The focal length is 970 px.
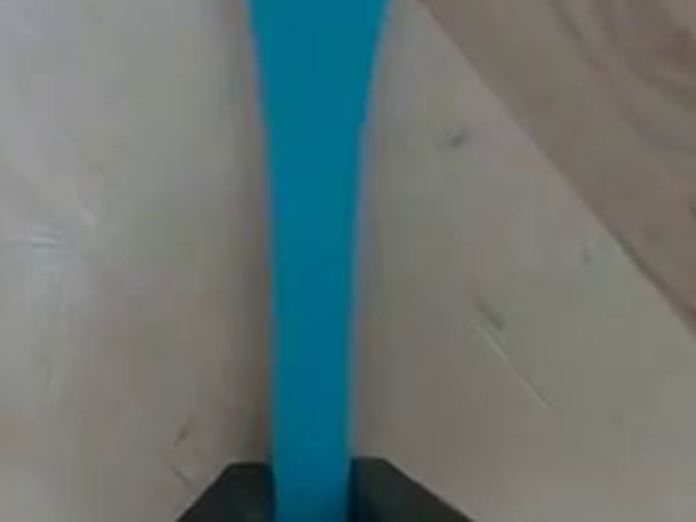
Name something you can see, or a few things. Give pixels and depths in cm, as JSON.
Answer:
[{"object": "teal spoon", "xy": [319, 145], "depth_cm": 10.3}]

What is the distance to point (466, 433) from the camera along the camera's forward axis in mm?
110

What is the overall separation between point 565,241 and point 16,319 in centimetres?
6.0

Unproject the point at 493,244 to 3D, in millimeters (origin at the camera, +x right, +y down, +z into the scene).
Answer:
(15, -2, 108)

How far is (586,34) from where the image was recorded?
107 mm

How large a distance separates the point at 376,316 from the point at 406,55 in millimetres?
28

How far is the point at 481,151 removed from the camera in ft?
0.350

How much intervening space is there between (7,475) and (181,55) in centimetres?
5.0

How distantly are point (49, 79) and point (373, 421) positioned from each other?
5.1 cm

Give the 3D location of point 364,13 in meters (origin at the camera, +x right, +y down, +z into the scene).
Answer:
(0.001, -0.025, 0.103)

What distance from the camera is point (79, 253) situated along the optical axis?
0.339 feet

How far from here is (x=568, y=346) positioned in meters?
0.110

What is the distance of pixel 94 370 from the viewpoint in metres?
0.105

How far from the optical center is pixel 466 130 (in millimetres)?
106

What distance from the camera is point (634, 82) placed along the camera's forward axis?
0.353 feet
